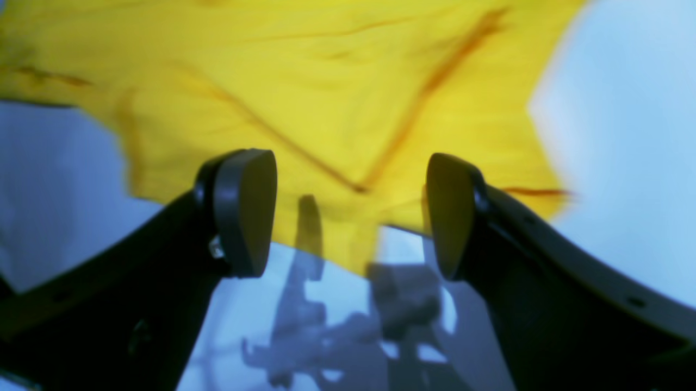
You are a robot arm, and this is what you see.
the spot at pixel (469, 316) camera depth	17.5 cm.
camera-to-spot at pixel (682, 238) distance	14.9 cm.
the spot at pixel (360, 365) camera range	19.2 cm.
